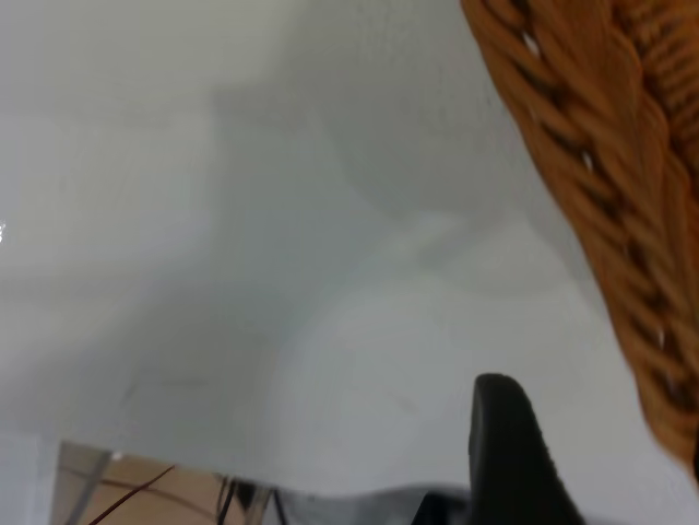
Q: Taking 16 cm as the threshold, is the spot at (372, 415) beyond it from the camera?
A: Yes.
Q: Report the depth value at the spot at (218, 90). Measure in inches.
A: Around 7 in.
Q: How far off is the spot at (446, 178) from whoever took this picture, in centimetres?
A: Around 19 cm.
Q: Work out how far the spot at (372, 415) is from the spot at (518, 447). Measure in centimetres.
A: Around 13 cm.
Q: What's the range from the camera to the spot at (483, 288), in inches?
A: Around 8 in.
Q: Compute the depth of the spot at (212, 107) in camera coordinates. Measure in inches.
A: Around 7 in.
